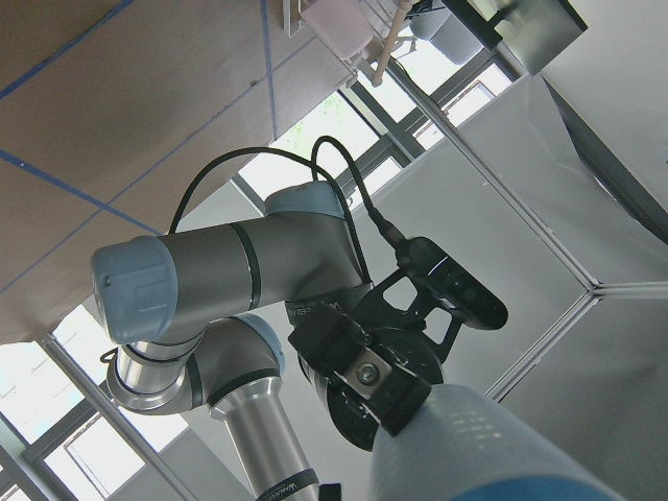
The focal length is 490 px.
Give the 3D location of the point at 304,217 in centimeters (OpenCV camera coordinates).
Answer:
(-2.6, -3.1, 42.2)

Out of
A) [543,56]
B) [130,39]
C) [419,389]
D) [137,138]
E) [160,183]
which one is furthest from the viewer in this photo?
[543,56]

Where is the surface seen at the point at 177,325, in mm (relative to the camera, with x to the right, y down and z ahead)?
(-121, 55, 374)

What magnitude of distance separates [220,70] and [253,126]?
325 mm

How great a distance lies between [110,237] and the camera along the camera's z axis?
1022 millimetres

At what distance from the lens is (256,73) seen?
0.895 metres

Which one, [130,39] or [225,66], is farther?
[225,66]

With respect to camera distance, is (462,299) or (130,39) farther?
(130,39)

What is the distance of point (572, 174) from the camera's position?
2.884 meters

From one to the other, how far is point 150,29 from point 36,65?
0.144m

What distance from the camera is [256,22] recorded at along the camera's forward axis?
2.449 ft

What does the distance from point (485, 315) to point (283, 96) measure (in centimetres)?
89.1

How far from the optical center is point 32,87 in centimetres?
51.5

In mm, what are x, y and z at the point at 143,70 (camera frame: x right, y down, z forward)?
(-251, -241, 638)

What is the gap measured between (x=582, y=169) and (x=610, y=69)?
2.183 feet

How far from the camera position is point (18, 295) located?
91.7cm

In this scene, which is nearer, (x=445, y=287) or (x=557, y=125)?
(x=445, y=287)

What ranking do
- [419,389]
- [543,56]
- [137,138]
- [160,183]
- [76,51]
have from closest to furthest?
1. [419,389]
2. [76,51]
3. [137,138]
4. [160,183]
5. [543,56]

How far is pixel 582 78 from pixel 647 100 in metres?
0.384

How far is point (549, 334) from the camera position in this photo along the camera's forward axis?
4.355ft

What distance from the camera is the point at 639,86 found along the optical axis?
2298 mm

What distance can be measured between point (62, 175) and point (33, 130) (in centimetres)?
13.5

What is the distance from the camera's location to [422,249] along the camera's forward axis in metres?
0.350
